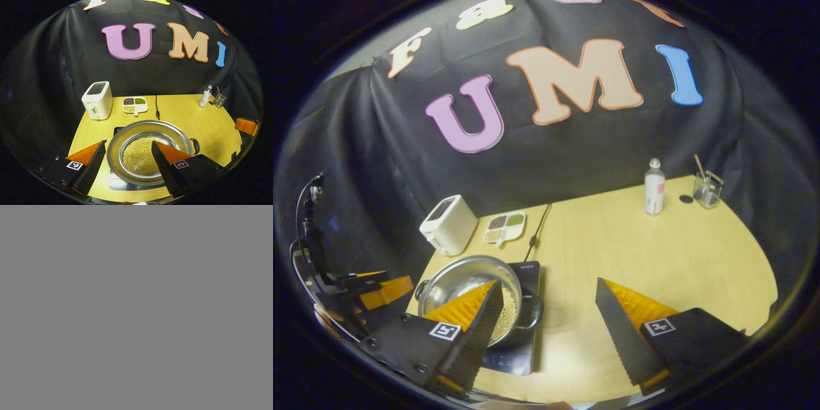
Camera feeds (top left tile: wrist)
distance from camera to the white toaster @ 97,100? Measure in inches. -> 15.1 in.
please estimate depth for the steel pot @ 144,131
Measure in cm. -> 33.1 cm.
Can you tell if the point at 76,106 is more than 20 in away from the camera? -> Yes.
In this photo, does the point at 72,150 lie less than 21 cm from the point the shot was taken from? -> No.
